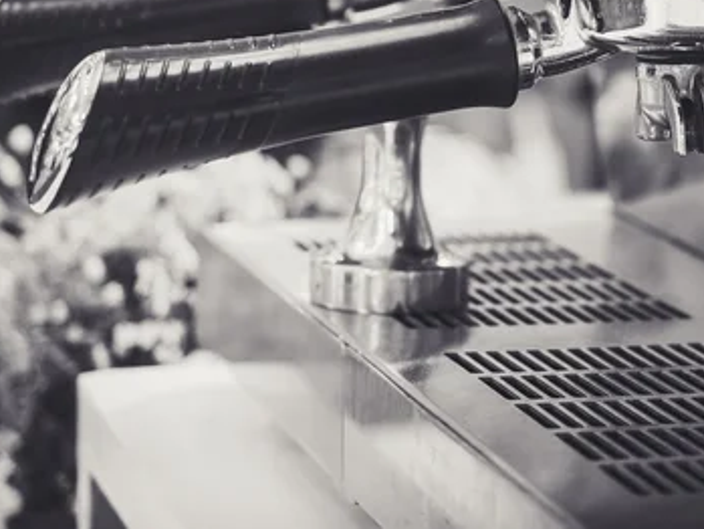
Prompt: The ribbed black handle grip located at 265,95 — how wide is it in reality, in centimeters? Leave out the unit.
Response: 2.9

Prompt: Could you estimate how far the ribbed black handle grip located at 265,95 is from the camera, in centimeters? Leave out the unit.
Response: 76.7

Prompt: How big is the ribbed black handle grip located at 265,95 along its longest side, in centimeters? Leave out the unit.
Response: 13.3

